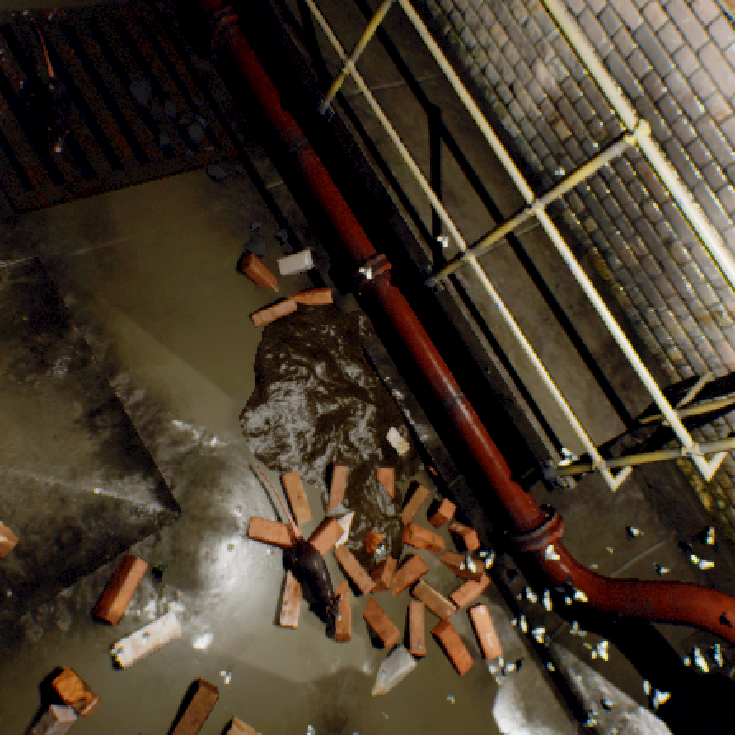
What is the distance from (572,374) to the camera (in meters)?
3.48

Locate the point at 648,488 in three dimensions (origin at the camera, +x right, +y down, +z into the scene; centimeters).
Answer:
(211, 92, 434)

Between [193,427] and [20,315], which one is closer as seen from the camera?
[20,315]

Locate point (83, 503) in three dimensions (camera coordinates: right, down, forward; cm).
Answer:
(-145, 69, 253)

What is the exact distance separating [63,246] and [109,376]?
865 millimetres

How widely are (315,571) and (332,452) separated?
30.6 inches

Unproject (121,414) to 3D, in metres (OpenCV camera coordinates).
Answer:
(-1.37, 0.26, 2.78)

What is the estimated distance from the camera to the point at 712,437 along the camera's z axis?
3.95 meters

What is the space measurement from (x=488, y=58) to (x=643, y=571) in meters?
3.92

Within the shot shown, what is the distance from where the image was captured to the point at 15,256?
8.92ft

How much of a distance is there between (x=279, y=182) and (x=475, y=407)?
2.15 meters

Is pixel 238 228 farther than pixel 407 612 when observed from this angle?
Yes

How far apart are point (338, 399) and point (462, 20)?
2.85 m

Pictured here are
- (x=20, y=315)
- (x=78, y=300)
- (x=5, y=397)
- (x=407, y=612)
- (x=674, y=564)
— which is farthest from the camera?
(x=674, y=564)

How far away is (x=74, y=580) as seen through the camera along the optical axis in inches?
95.9

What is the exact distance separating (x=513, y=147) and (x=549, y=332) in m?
1.46

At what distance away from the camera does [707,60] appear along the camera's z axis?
3.07 meters

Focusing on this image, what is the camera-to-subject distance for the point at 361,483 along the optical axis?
3462 millimetres

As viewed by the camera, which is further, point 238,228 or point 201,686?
point 238,228

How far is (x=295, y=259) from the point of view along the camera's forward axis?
3770mm

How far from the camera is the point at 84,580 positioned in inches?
101

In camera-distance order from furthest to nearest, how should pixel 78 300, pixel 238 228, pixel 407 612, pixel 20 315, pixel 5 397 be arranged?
pixel 238 228, pixel 407 612, pixel 78 300, pixel 20 315, pixel 5 397

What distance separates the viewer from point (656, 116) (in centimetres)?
333
